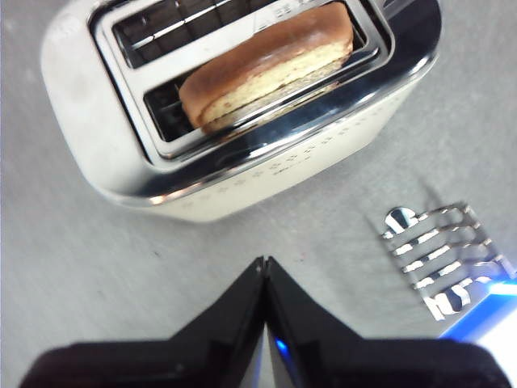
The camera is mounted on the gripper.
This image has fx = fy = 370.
<question>Need the bread near (302, 44)'s length. Give it in centimeters. Reply in plain English.</question>
<answer>Looks like 10.0 cm.</answer>
<question>How far from the toaster near (119, 56) is the bread near (302, 44) (centimeters)? Reply in plain English.</question>
<answer>Approximately 11.9 cm.</answer>
<question>What's the bread near (302, 44)'s width (centimeters)? Reply in plain English.</question>
<answer>Probably around 3.3 cm.</answer>
